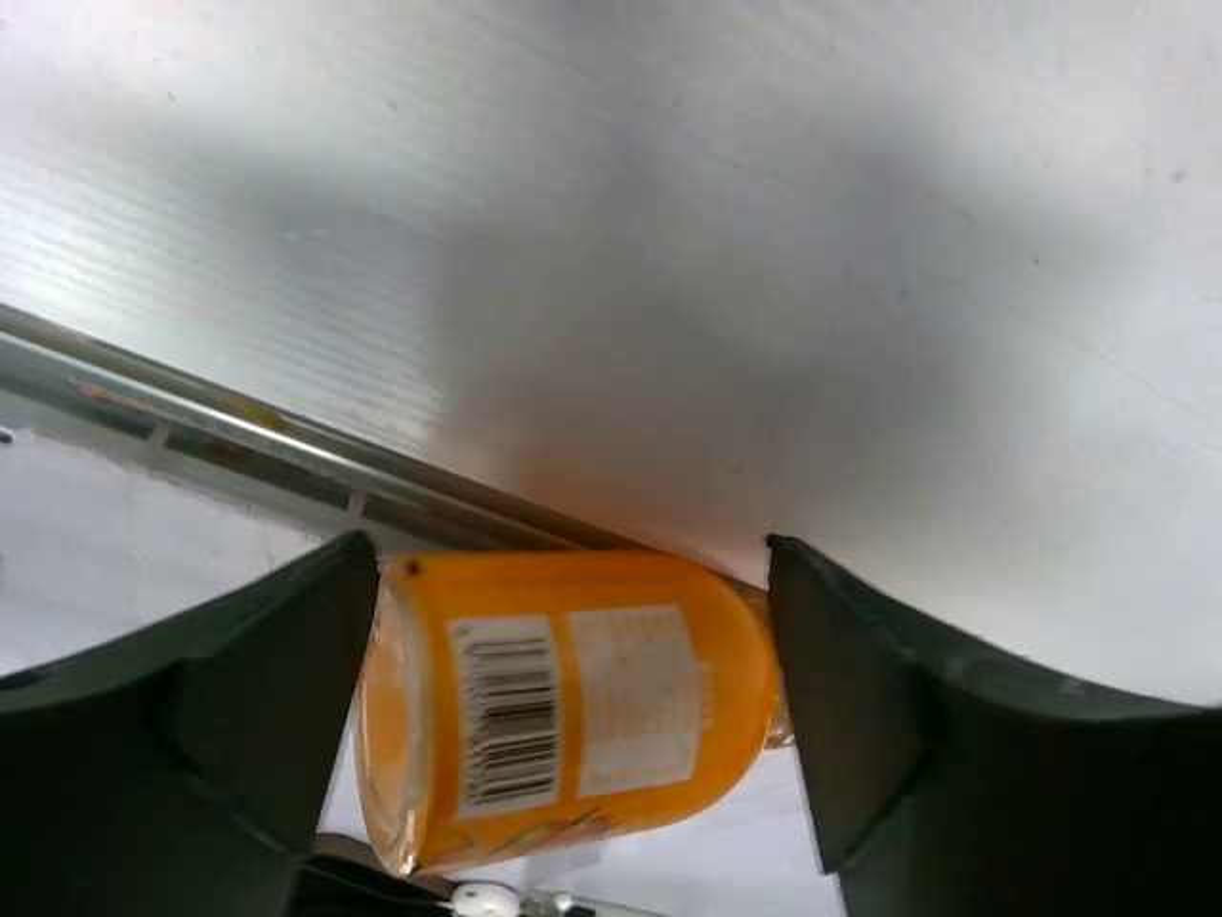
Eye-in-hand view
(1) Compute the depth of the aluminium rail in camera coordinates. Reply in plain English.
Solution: The image puts the aluminium rail at a depth of 16.9 cm.
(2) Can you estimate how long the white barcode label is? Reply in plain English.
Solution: Tip to tip, the white barcode label measures about 3.5 cm.
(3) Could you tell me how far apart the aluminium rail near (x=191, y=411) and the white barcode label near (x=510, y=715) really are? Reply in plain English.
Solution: As the crow flies, the aluminium rail to the white barcode label is 10.1 cm.
